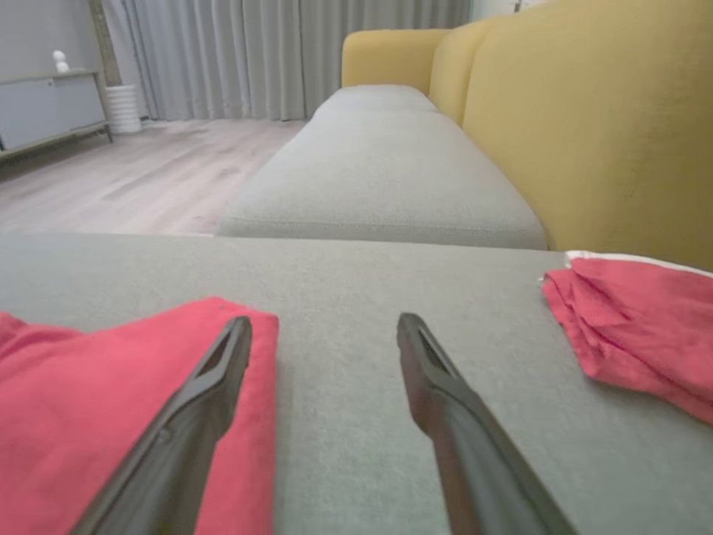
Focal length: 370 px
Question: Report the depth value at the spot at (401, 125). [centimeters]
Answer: About 112.5 centimeters.

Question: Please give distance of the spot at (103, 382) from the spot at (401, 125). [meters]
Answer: They're about 1.091 meters apart.

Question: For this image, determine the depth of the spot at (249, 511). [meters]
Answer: 0.145 meters.

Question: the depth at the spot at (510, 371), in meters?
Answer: Depth: 0.251 meters.

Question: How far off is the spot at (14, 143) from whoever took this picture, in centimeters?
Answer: 186.7 centimeters, roughly.

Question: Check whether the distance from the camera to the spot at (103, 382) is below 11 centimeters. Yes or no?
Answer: no

